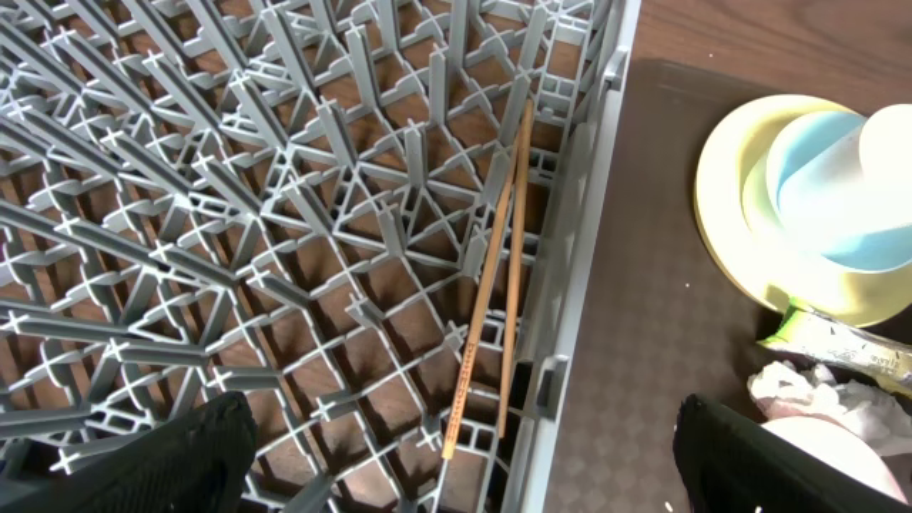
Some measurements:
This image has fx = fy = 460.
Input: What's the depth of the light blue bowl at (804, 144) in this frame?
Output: 0.325 m
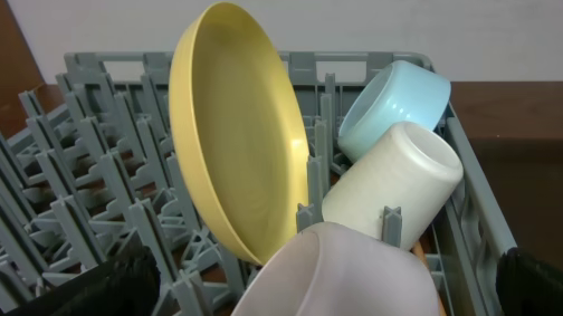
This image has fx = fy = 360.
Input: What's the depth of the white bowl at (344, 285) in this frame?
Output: 0.135 m
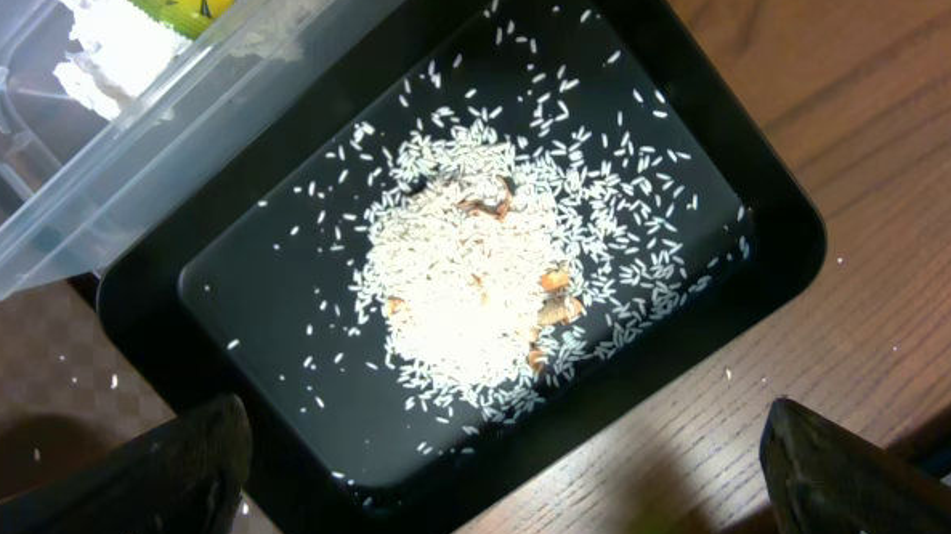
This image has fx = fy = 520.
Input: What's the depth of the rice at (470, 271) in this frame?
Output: 0.248 m
